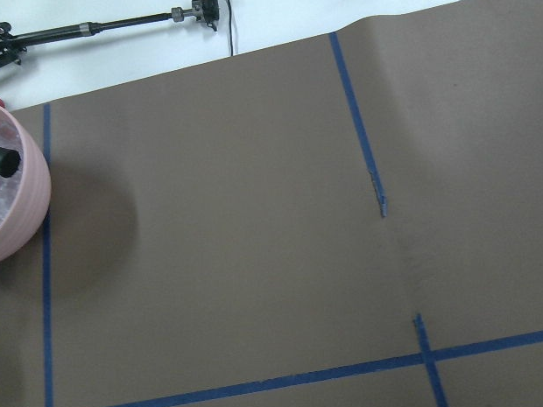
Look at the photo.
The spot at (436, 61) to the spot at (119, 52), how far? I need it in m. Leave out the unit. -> 0.44
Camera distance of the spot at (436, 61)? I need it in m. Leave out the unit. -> 0.48
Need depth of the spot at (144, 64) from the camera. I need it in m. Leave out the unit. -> 0.58
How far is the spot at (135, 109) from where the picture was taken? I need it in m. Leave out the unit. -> 0.54
